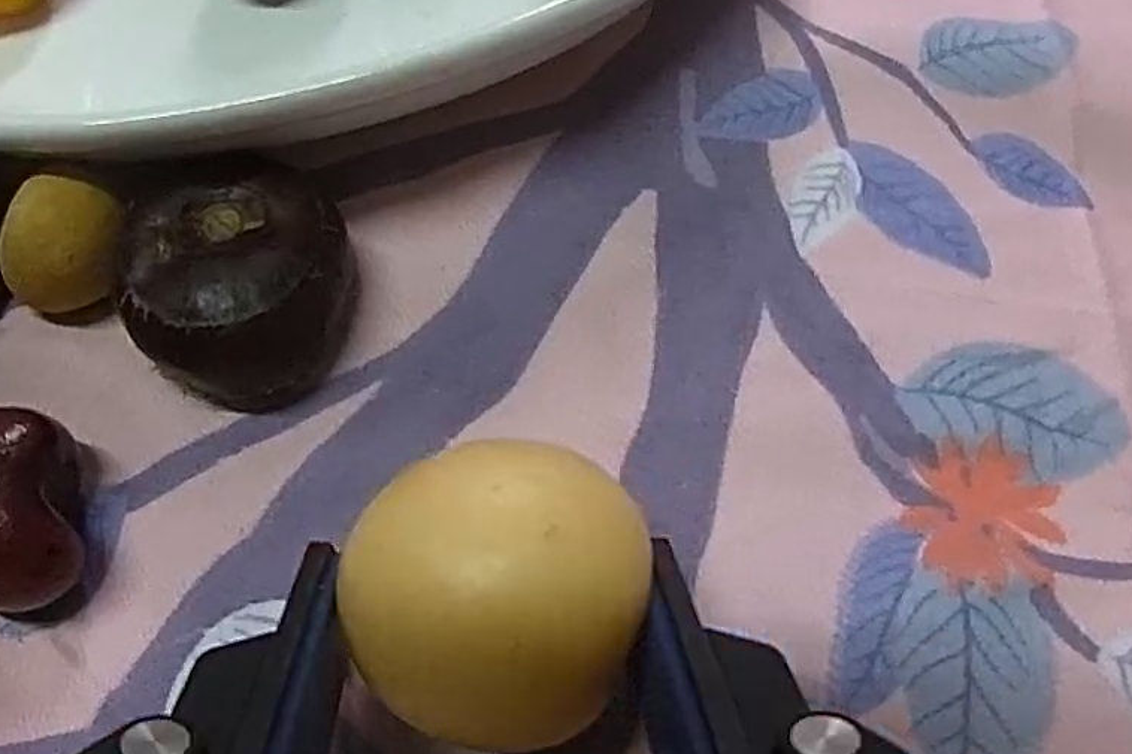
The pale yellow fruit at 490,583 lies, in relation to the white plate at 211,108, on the right side of it in the image.
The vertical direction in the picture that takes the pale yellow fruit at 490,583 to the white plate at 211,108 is up.
